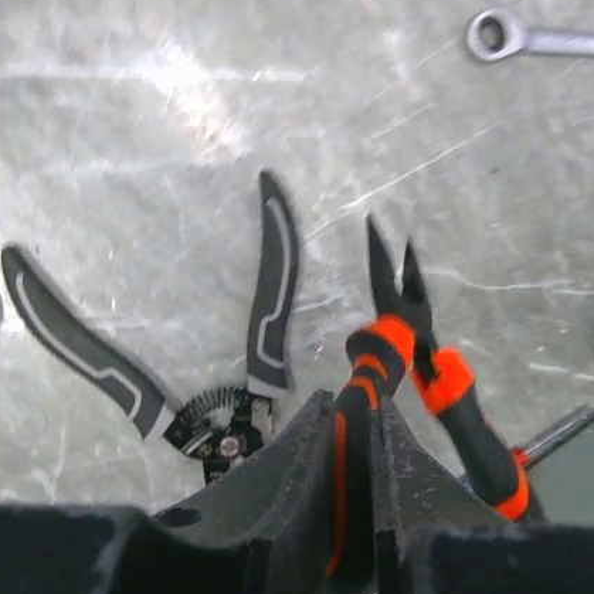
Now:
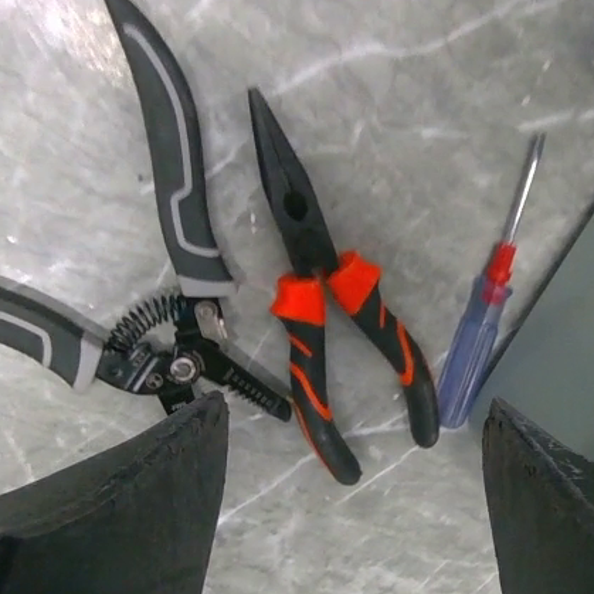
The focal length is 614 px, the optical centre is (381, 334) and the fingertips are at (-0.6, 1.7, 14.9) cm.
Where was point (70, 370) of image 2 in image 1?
[147, 424]
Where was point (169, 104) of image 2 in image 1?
[281, 254]
